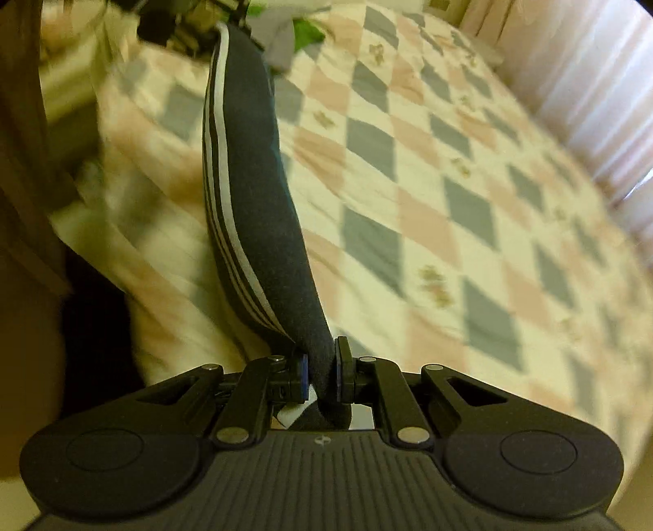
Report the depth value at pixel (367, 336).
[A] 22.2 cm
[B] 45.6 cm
B
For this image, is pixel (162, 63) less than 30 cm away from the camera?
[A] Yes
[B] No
B
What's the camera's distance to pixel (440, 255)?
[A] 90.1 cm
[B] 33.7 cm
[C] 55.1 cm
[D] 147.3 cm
C
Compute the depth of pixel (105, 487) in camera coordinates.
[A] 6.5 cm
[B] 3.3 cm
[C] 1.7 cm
B
